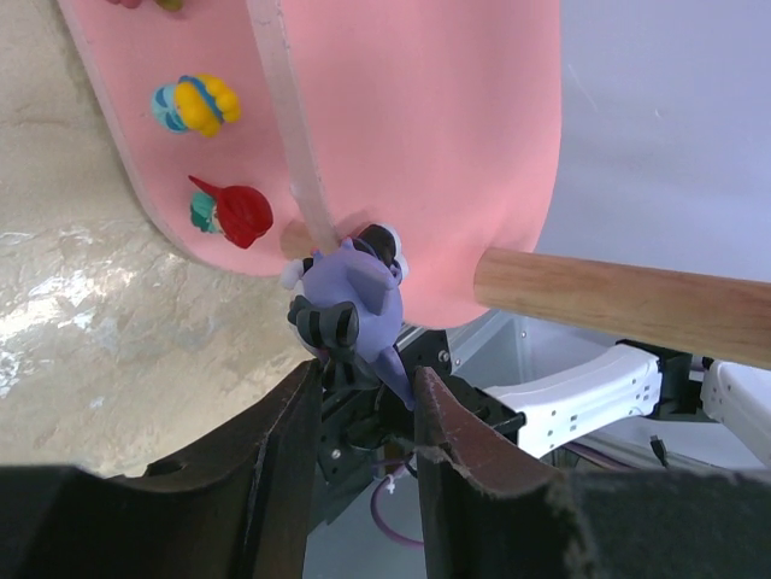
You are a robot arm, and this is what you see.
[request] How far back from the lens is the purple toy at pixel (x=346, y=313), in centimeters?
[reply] 12.6 centimeters or so.
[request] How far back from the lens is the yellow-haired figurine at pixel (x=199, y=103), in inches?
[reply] 9.2 inches.
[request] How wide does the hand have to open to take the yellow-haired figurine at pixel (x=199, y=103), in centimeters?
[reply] Looks like 2.7 centimeters.
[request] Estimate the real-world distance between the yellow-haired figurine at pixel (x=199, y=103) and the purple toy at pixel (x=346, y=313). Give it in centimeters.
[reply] Around 17.0 centimeters.
